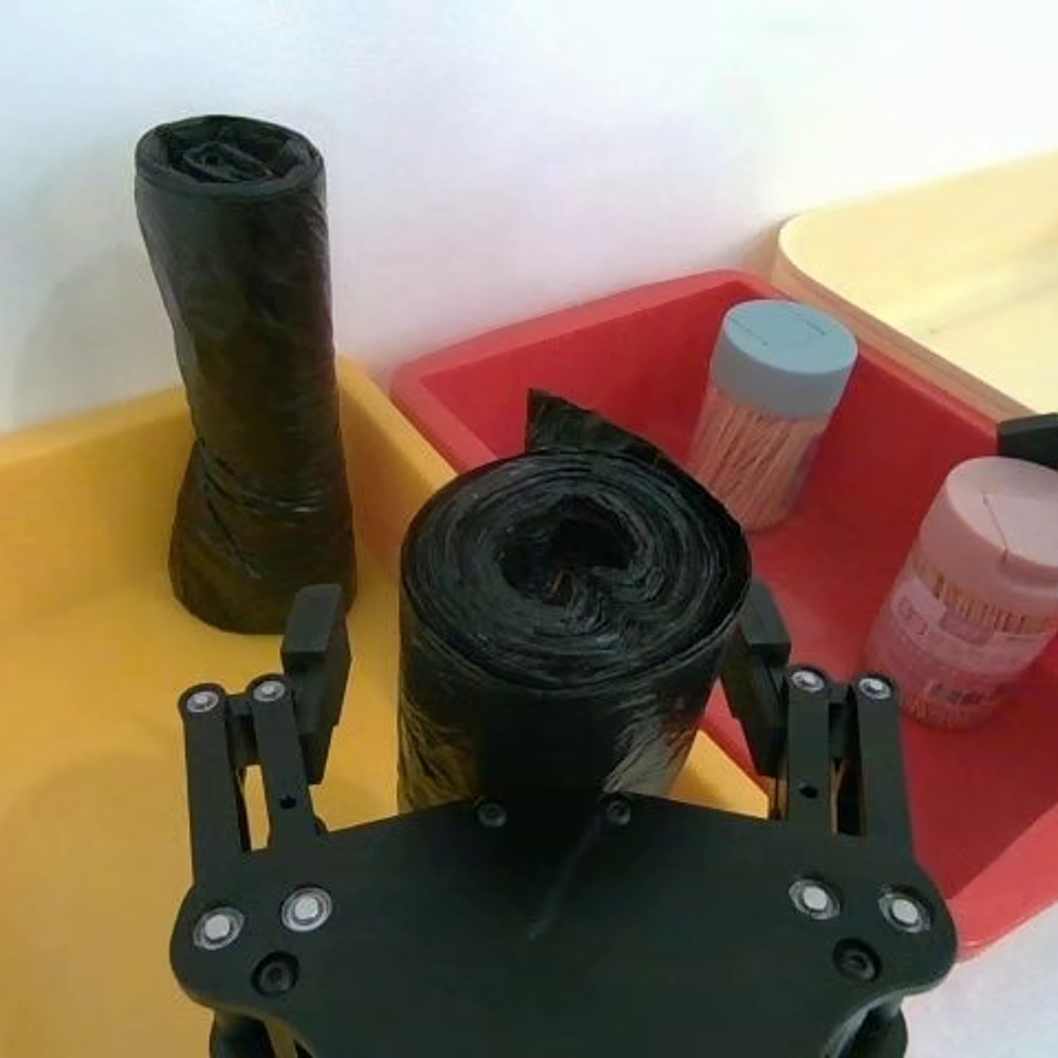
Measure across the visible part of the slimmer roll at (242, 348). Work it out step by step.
True span ≈ 16.1 cm
Edge pixels: (225, 118), (265, 633)
Span in pixels = √((265 − 225)² + (633 − 118)²) = 517 px
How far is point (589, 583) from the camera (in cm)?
13.1
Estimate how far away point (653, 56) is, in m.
0.323
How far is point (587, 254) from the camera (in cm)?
36.1
